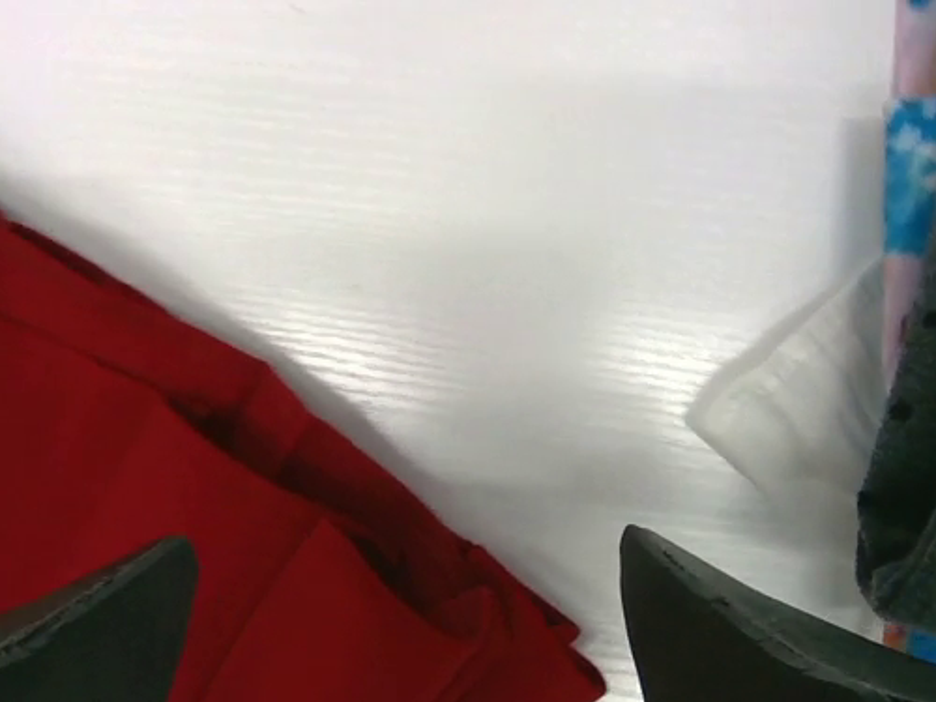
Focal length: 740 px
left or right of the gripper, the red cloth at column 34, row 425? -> Left.
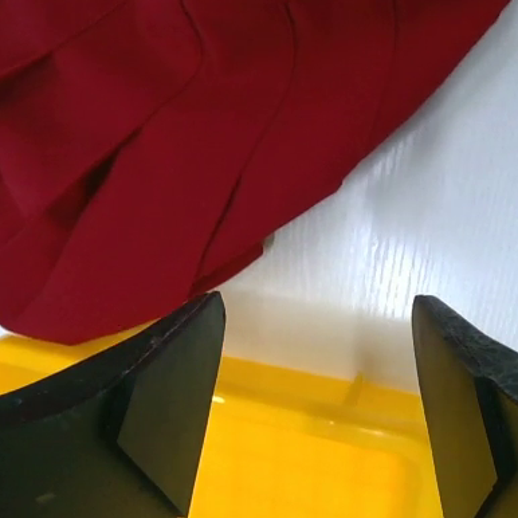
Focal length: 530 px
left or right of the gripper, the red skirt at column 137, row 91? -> Left.
